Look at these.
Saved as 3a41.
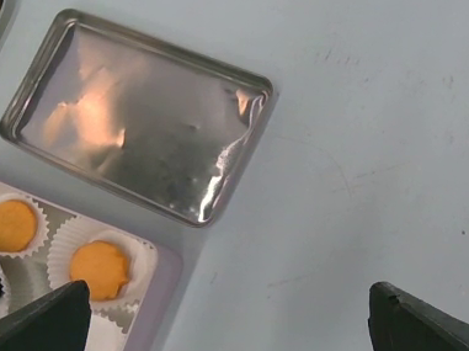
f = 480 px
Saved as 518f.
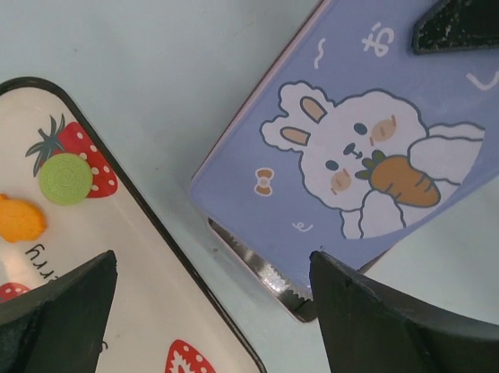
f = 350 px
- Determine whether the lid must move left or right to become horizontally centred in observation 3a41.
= right
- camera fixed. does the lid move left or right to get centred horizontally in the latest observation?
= left
